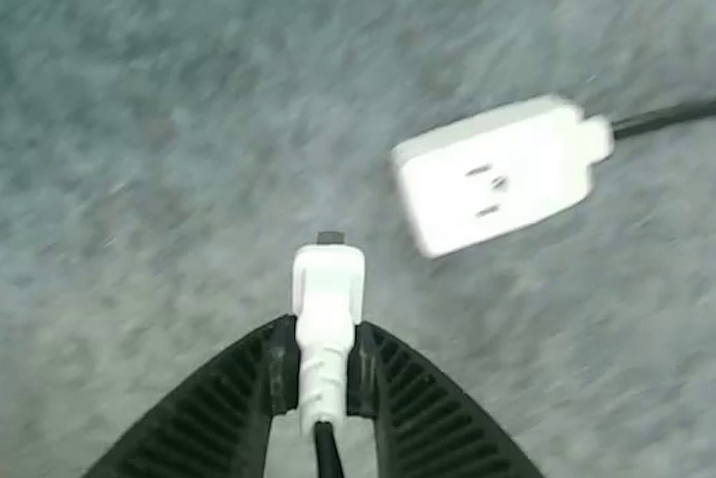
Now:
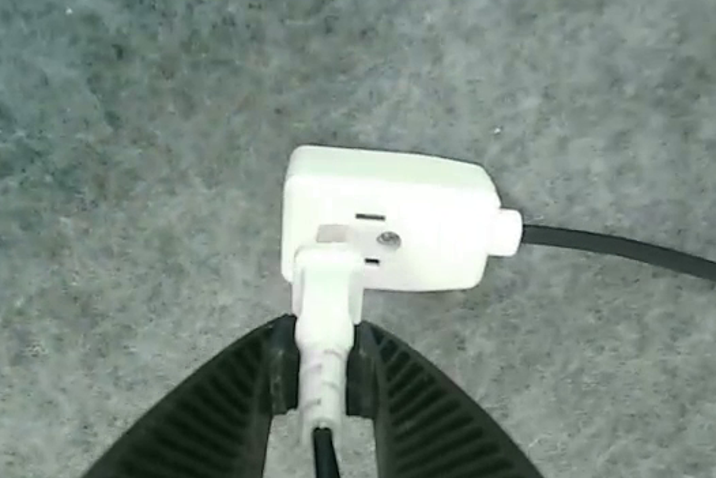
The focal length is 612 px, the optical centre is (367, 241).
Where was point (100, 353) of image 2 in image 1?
[174, 252]
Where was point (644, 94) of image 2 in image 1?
[710, 66]
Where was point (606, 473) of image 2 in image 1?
[612, 417]
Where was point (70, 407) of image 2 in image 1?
[129, 307]
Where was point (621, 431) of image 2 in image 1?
[633, 377]
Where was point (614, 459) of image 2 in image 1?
[622, 404]
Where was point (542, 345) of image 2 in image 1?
[581, 287]
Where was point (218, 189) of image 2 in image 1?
[326, 104]
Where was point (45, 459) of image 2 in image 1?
[89, 360]
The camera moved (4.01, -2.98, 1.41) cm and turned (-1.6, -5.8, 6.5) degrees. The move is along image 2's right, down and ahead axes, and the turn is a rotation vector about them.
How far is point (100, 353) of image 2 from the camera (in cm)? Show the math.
Match in image 1: (174, 252)
Lens distortion: small
Without the rotation = (174, 252) rotated by (1.6, 5.8, -6.5) degrees = (242, 253)
Shift in x = 242 - 100 = 142 px
Pixels from centre = 242 - 367 = -125 px
Depth = (focal length * move right - pixels from centre * move ahead) / shift = (612 * 4.01 - (-125) * 1.41) / 142 = (2454.12 - (-176.25)) / 142 = 2630.37 / 142 = 18.5 cm
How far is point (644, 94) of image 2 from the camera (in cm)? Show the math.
Match in image 1: (710, 66)
Lens distortion: small
Without the rotation = (710, 66) rotated by (1.6, 5.8, -6.5) degrees = (775, -9)
Shift in x = 775 - 644 = 131 px
Pixels from centre = 775 - 367 = 408 px
Depth = (focal length * move right - pixels from centre * move ahead) / shift = (612 * 4.01 - 408 * 1.41) / 131 = (2454.12 - 575.28) / 131 = 1878.84 / 131 = 14.3 cm
